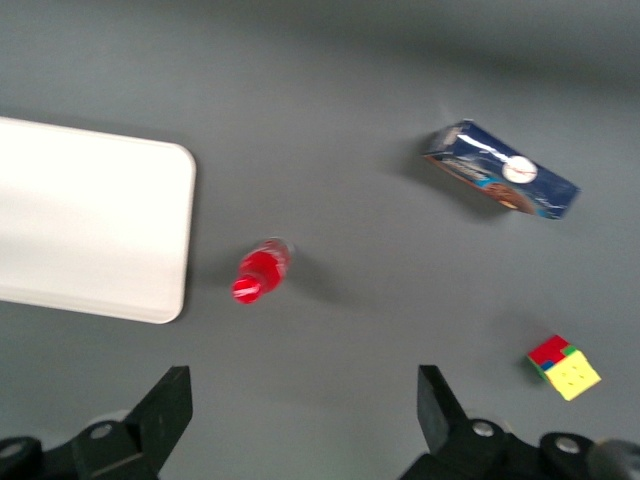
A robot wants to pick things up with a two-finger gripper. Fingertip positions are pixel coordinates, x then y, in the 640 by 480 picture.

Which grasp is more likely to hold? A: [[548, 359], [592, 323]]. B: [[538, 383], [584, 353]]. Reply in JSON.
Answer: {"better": "B", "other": "finger_hits_object"}

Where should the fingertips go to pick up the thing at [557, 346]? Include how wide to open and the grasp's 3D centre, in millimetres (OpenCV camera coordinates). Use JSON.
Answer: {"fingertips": [[533, 382], [587, 354]], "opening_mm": 89, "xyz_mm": [351, 191, 569]}

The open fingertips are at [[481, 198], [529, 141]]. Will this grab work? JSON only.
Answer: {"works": true}

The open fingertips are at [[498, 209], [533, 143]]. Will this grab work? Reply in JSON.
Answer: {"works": true}

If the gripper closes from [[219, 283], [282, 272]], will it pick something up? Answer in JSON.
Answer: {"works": true}

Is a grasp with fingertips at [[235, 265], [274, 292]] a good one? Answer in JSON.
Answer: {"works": true}

